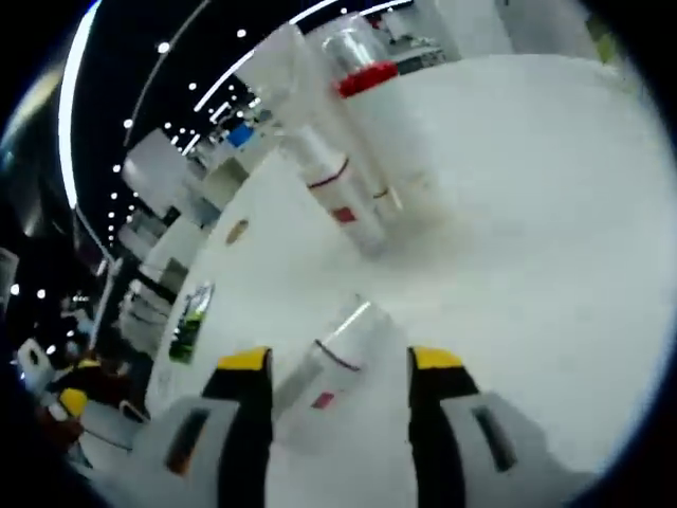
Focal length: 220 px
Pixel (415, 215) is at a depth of 25.9 cm.
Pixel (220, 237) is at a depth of 41.3 cm.
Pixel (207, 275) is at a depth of 31.5 cm.
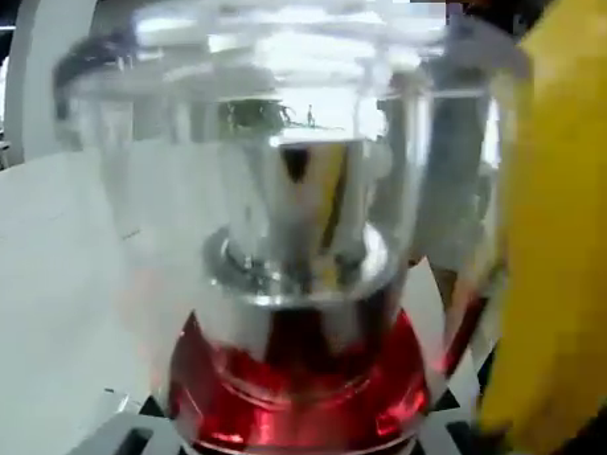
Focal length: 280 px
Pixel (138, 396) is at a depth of 12.9 cm.
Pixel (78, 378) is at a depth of 12.0 cm.
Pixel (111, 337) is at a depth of 16.3 cm.
